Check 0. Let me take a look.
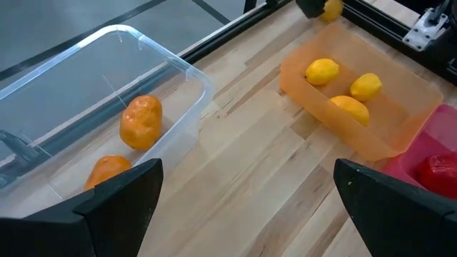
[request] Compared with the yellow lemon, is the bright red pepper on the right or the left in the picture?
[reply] Right
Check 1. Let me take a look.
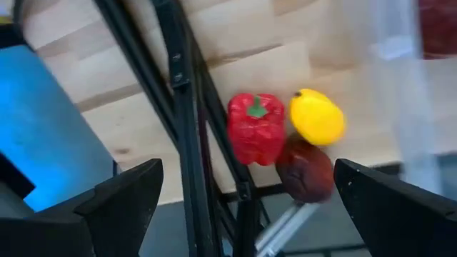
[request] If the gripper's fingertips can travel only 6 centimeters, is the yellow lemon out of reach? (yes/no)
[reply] Yes
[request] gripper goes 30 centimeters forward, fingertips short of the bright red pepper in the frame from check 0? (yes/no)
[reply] No
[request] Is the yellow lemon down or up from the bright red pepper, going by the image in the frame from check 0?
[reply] Up
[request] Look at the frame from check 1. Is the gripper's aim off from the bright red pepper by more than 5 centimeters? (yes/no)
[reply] No
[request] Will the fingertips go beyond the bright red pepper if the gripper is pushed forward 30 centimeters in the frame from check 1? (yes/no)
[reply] Yes
